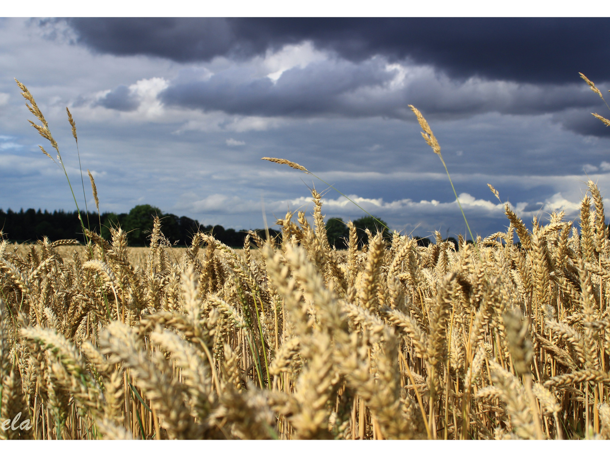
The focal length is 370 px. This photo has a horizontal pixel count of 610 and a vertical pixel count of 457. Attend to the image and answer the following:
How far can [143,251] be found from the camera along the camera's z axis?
17.0m

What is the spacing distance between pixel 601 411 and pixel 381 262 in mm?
992

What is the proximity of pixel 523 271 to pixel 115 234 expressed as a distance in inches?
98.2

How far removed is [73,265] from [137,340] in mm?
3901

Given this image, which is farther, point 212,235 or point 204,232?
point 204,232

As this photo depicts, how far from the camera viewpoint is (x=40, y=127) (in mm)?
2463

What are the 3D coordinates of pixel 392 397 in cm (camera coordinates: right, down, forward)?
(17, 33, 72)

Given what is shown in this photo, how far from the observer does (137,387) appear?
2.19m

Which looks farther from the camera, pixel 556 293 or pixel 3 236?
pixel 3 236

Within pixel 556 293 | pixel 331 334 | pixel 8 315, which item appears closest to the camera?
pixel 331 334

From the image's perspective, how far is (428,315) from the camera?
164cm

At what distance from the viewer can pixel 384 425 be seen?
0.73 metres

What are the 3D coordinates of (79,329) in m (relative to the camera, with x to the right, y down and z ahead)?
(-1.89, 0.84, 3.11)

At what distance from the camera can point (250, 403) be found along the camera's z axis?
2.23 feet

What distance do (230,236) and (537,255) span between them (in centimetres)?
252

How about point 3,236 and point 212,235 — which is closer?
point 212,235

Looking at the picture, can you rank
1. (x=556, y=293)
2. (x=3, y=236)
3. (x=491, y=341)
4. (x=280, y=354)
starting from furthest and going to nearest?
(x=3, y=236)
(x=556, y=293)
(x=491, y=341)
(x=280, y=354)

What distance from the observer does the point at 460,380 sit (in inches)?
71.8

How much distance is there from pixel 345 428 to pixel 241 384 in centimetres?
100

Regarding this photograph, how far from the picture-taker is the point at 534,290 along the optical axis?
2321mm

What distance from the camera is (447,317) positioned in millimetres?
1277

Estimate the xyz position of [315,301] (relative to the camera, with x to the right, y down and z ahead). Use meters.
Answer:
(0.02, 0.13, 0.65)

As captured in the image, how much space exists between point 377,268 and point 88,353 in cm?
85
